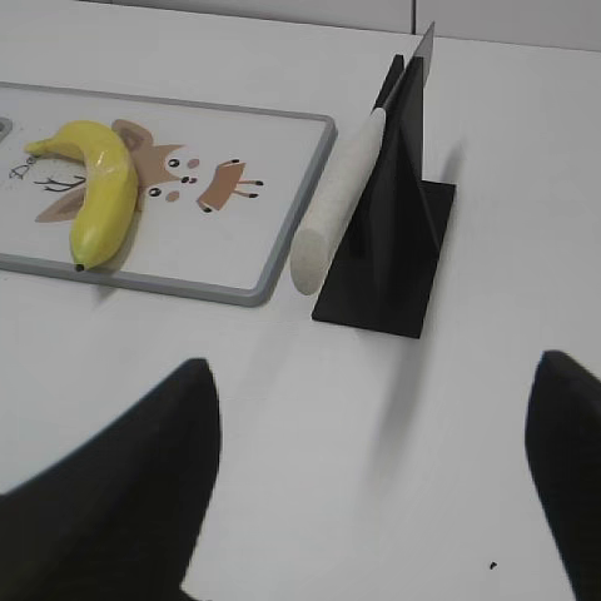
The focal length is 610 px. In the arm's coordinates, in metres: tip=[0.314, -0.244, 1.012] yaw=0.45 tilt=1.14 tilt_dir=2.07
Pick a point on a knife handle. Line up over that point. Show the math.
Knife handle: pixel (336, 200)
Spot straight below the gripper: below the image
Offset right in the image ≈ -0.025 m
Offset up in the image ≈ 0.161 m
Image right, in the arm's axes = (cos(yaw), sin(yaw)) = (cos(0.45), sin(0.45)) = (0.900, 0.435)
Image up, in the arm's axes = (-sin(yaw), cos(yaw)) = (-0.435, 0.900)
Move = offset right × image right + offset up × image up = -0.025 × (0.900, 0.435) + 0.161 × (-0.435, 0.900) = (-0.093, 0.134) m
Target = tip + move = (0.314, -0.244) + (-0.093, 0.134) = (0.221, -0.110) m
Distance to move = √((-0.093)² + 0.134²) = 0.163 m
Lined up to begin with (within 0.02 m)? 0.163 ≥ 0.02, so no
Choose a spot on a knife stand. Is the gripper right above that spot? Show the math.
Knife stand: pixel (398, 238)
Spot straight below the gripper: below the image
Offset right in the image ≈ 0.001 m
Offset up in the image ≈ 0.243 m
Image right, in the arm's axes = (cos(yaw), sin(yaw)) = (cos(0.45), sin(0.45)) = (0.900, 0.435)
Image up, in the arm's axes = (-sin(yaw), cos(yaw)) = (-0.435, 0.900)
Move = offset right × image right + offset up × image up = 0.001 × (0.900, 0.435) + 0.243 × (-0.435, 0.900) = (-0.105, 0.219) m
Target = tip + move = (0.314, -0.244) + (-0.105, 0.219) = (0.209, -0.025) m
Distance to move = √((-0.105)² + 0.219²) = 0.243 m
Lined up (within 0.02 m)? 0.243 ≥ 0.02, so no
